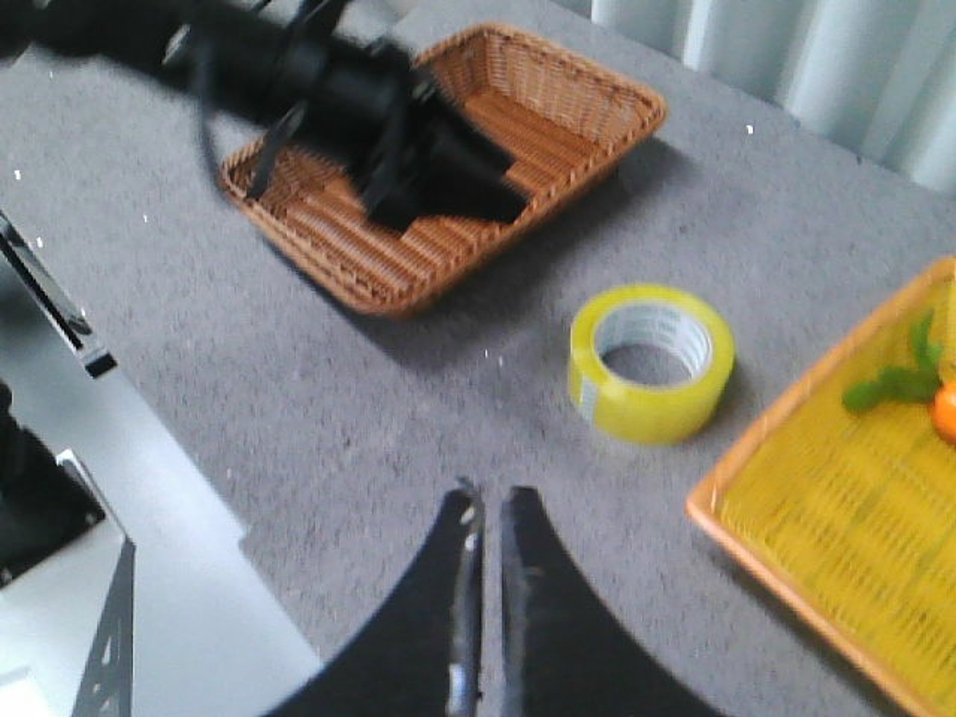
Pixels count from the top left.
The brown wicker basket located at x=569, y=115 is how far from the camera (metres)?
Approx. 0.703 m
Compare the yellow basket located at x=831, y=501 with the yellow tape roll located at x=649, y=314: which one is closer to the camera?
The yellow basket
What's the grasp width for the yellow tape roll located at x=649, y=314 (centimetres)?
Approx. 10.6 cm
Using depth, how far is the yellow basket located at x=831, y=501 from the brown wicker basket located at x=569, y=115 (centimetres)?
Approx. 42.0 cm
